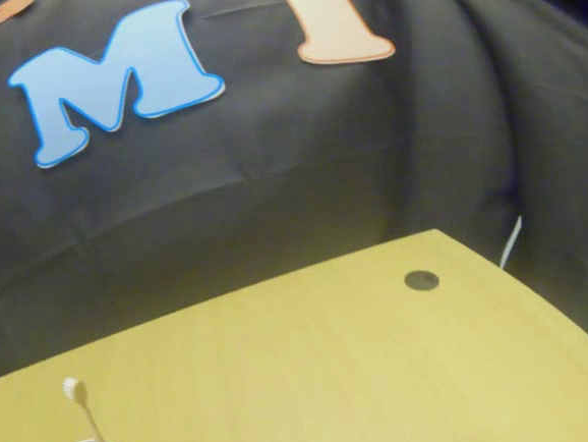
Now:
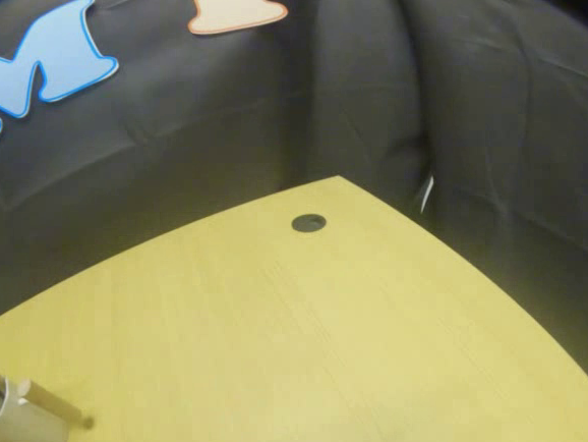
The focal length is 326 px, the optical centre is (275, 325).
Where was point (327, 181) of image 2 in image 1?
[427, 235]
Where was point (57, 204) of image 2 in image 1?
[149, 235]
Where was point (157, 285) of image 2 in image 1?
[273, 336]
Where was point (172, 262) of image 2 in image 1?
[285, 311]
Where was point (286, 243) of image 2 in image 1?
[408, 298]
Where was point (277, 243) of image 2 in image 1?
[398, 298]
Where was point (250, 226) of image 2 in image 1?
[364, 277]
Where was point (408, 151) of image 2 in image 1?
[500, 203]
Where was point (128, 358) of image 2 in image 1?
[254, 417]
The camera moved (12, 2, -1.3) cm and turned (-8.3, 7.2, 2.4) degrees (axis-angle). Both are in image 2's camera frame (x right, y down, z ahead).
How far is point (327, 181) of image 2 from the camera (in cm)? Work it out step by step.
Same point in image 1: (427, 235)
Lens distortion: too large to triangulate
Depth ≈ 60.6 cm
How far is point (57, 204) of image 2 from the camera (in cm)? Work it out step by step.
Same point in image 1: (149, 235)
Lens distortion: too large to triangulate
Depth ≈ 47.0 cm
